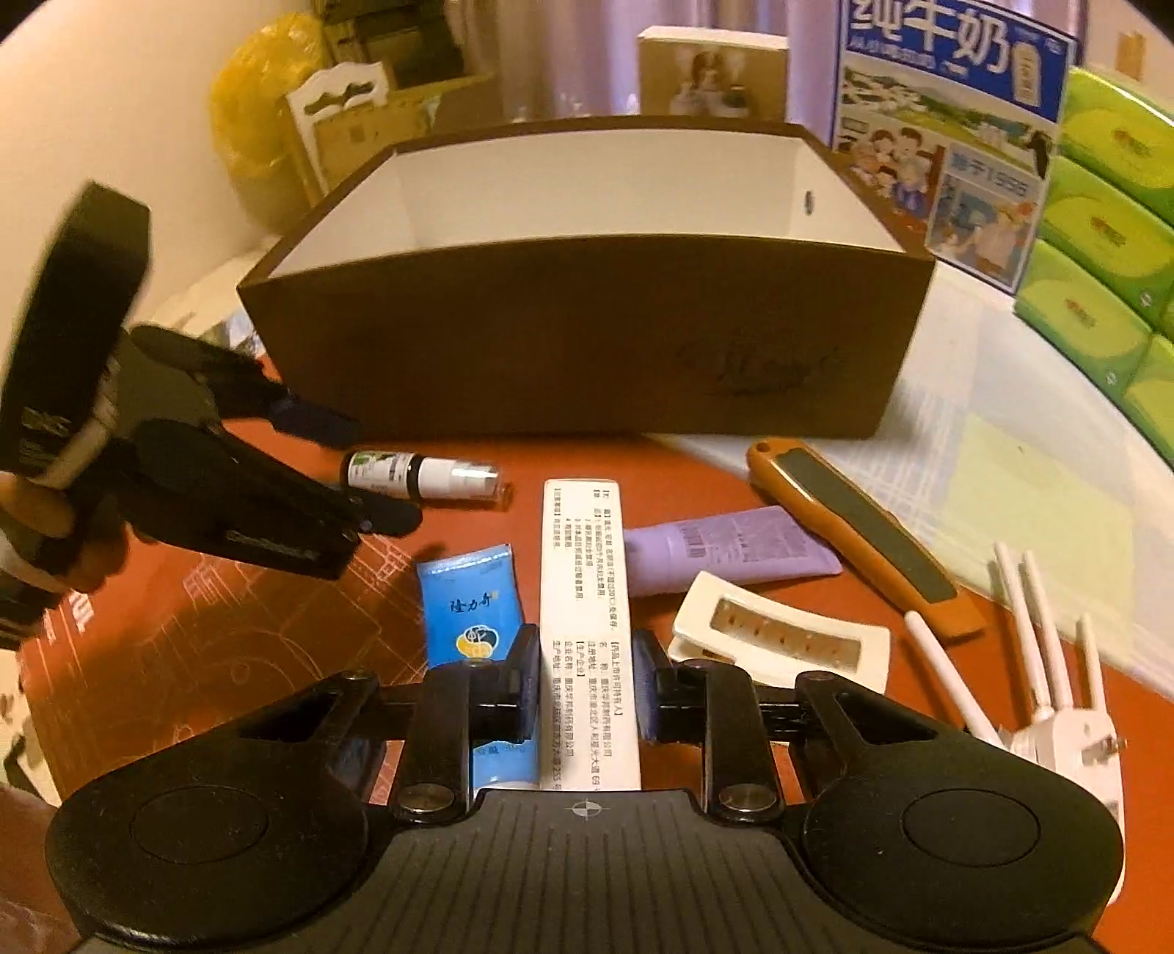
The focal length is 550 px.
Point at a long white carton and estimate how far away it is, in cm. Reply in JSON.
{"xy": [588, 713], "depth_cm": 12.1}
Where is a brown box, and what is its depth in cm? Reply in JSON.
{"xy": [617, 273], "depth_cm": 21.6}
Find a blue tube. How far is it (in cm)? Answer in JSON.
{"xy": [470, 591], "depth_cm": 24.2}
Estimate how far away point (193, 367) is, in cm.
18.8
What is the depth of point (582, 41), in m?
1.168
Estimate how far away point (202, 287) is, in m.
1.197
